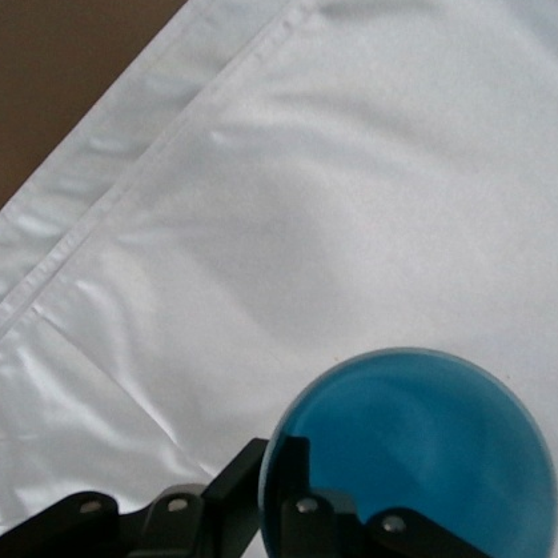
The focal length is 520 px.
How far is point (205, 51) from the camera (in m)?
0.292
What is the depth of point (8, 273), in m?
0.339
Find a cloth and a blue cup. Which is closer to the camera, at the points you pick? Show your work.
Cloth: pixel (465, 160), depth ≈ 28.4 cm
Blue cup: pixel (409, 426), depth ≈ 18.3 cm
Depths: 18.3 < 28.4
Closer to the camera: blue cup
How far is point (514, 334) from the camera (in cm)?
30.0
